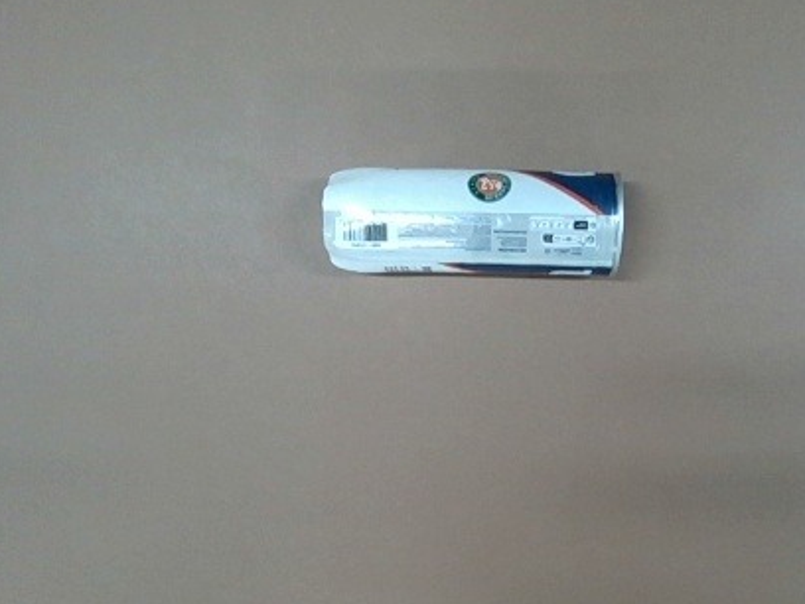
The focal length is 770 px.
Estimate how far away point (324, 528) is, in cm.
64.1
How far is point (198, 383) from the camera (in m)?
0.622
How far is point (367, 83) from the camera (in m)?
0.585
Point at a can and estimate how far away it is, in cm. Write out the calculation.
Position in the image: (389, 220)
Endpoints: (324, 220), (622, 224)
Size in the image = √((622 − 324)² + (224 − 220)²) = 298 px
Actual size ≈ 20.7 cm
Depth = focal length × actual size / size in the image = 770 × 20.7 / 298 = 53.5 cm
